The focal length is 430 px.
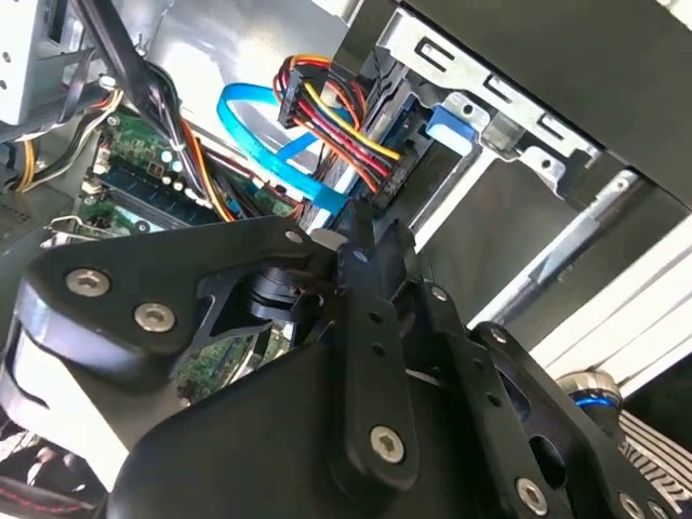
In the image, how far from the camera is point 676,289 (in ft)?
1.191

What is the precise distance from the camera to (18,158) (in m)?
0.328

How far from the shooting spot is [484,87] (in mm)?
133

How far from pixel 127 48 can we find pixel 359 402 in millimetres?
182

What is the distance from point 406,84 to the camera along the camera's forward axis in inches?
6.43

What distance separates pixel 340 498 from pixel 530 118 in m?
0.125

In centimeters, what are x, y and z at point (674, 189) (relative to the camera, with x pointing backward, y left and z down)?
(-14.0, -10.9, -2.2)

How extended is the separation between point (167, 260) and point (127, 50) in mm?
140

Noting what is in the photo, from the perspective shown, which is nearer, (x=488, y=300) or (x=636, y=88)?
(x=636, y=88)

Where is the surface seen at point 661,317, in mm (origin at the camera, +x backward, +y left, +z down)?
(-380, -284, 55)

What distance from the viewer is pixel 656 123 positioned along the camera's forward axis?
13.1cm

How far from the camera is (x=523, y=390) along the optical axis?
0.107 metres

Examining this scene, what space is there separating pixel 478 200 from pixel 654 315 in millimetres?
227

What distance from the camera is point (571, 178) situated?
0.151 metres

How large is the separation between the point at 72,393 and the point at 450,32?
0.410ft

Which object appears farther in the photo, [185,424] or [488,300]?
[488,300]

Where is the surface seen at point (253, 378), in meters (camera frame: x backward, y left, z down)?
(-0.075, 0.016, 0.022)

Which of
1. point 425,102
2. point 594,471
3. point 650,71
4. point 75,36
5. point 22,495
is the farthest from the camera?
point 22,495

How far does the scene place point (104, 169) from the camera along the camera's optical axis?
0.299 metres

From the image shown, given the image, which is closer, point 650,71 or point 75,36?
point 650,71

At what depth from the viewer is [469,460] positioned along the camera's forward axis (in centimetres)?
7.7

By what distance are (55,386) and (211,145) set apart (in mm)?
280

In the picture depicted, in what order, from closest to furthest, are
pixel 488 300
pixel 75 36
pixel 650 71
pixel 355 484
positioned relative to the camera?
1. pixel 355 484
2. pixel 650 71
3. pixel 488 300
4. pixel 75 36
